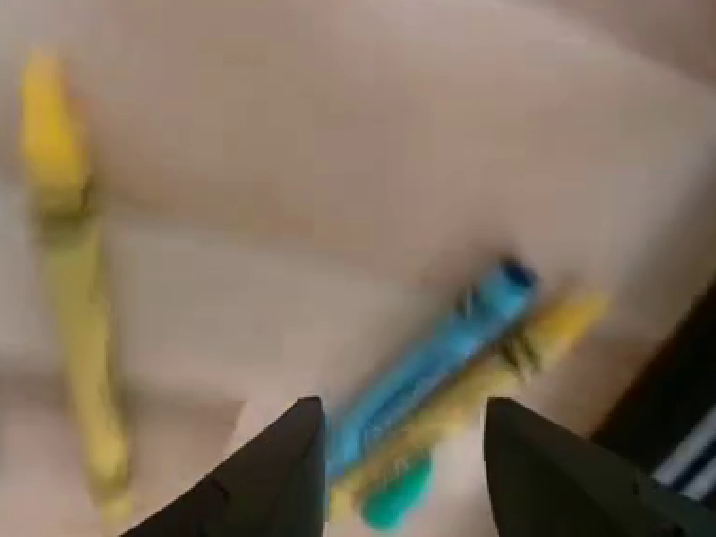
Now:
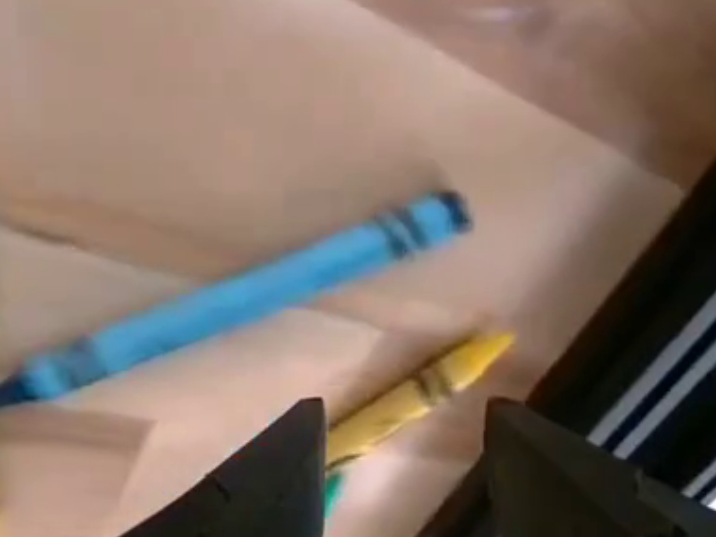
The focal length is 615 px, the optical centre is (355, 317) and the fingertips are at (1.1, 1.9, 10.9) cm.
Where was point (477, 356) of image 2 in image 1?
[564, 325]
